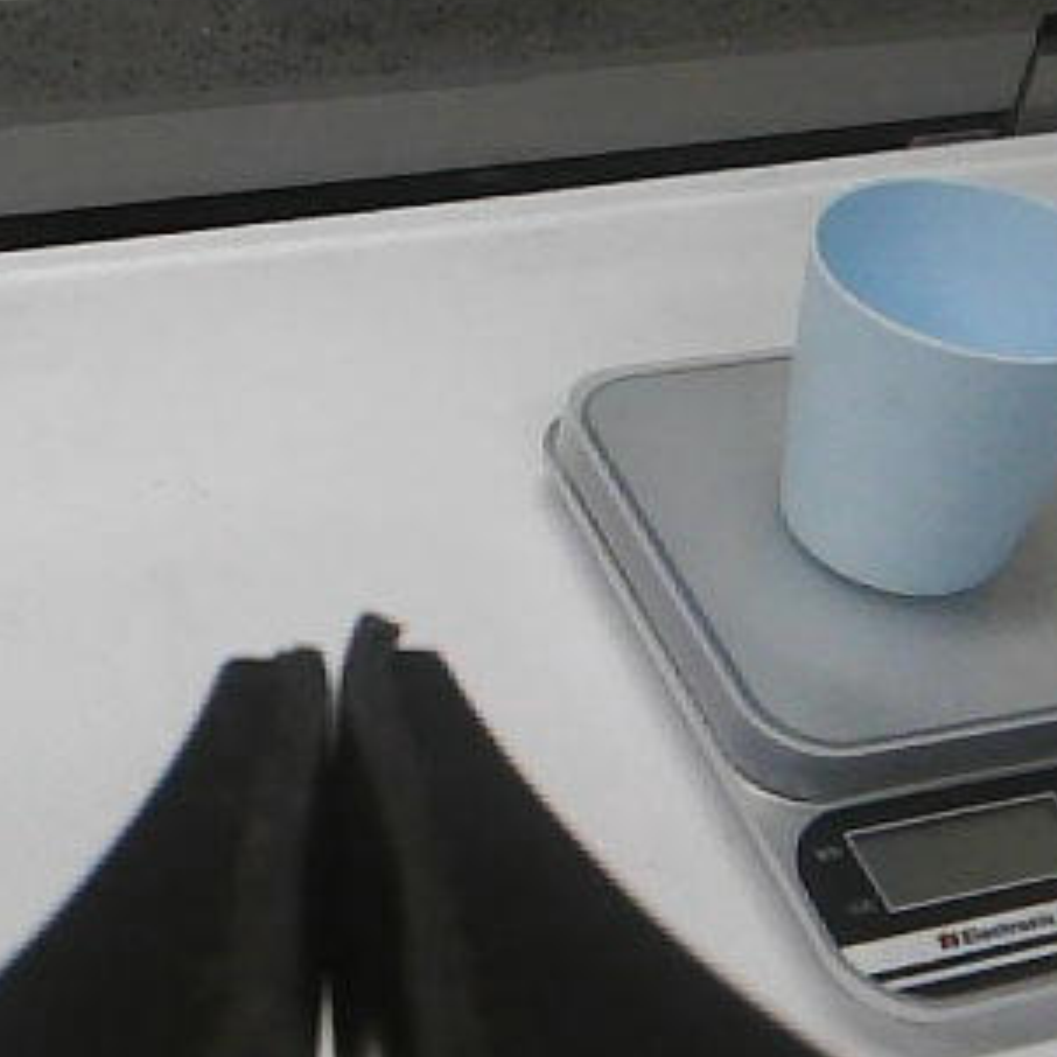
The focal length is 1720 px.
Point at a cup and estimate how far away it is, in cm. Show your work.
Position in the image: (967, 309)
Edges: (924, 594), (992, 190)
Size in pixels = sqrt((992 - 924)**2 + (594 - 190)**2) = 410 px
Actual size ~ 9.9 cm
Depth = focal length * actual size / size in pixels = 1720 * 9.9 / 410 = 41.5 cm
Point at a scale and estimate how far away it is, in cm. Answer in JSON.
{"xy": [1030, 796], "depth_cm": 39.7}
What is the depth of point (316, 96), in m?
0.58
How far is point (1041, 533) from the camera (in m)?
0.45
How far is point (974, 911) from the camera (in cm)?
37.2
